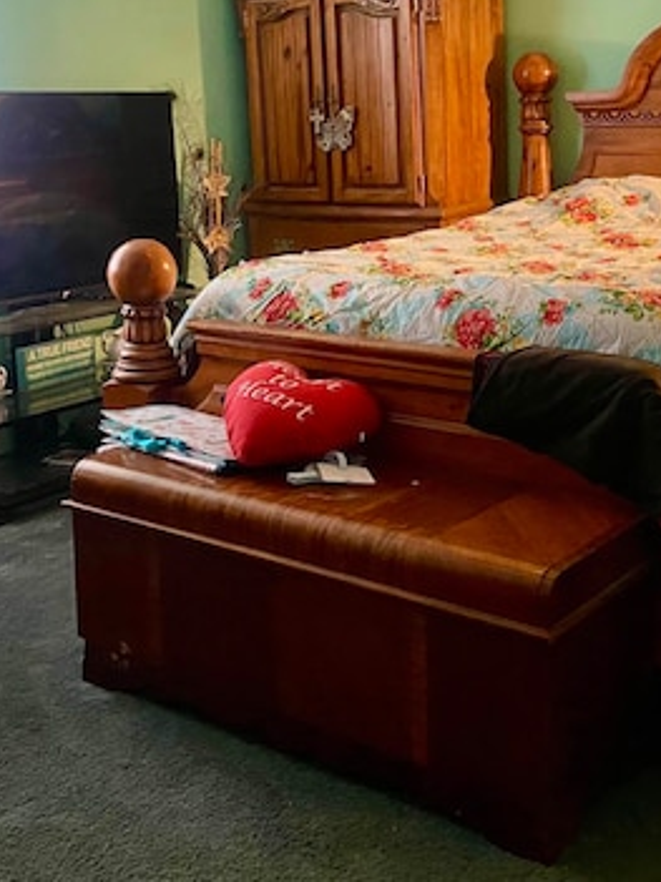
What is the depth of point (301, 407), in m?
2.482
